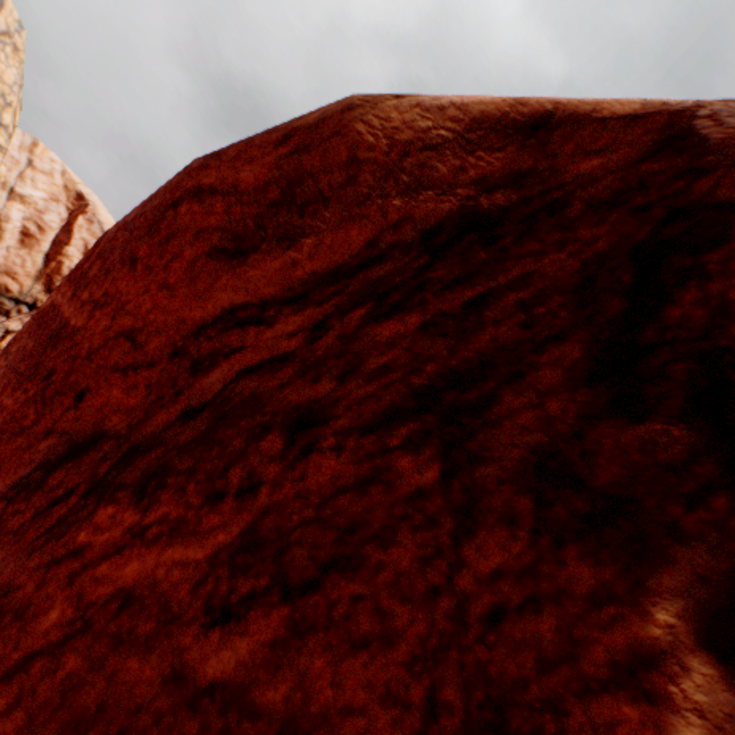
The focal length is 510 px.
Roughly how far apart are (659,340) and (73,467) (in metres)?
3.02

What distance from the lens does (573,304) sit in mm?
2401

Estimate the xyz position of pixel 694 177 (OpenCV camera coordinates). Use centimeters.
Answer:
(152, -89, 262)

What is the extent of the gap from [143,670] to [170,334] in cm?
172

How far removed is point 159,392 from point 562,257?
7.30 ft

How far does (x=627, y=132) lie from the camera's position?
3.07 metres

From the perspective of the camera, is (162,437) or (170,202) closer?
(162,437)

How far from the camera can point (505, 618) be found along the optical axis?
154 centimetres

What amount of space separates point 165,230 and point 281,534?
6.52ft

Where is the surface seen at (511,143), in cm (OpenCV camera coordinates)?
(80, -127, 309)

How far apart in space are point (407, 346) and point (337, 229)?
3.10 feet

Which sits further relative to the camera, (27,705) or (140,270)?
(140,270)

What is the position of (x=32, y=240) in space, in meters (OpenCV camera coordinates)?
(-23.29, -8.79, 33.58)

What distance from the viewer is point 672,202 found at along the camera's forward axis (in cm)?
258

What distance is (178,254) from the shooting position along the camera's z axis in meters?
2.91

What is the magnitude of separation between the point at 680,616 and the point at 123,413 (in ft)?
8.90

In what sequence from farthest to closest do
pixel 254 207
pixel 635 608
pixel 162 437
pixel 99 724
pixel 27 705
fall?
pixel 254 207, pixel 162 437, pixel 27 705, pixel 99 724, pixel 635 608

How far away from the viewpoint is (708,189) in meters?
2.55

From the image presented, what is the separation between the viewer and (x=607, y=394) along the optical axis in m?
1.98

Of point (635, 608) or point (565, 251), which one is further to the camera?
point (565, 251)

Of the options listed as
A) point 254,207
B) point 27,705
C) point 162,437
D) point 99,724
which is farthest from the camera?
point 254,207

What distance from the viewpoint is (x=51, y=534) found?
2477mm

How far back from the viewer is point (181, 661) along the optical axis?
1781mm
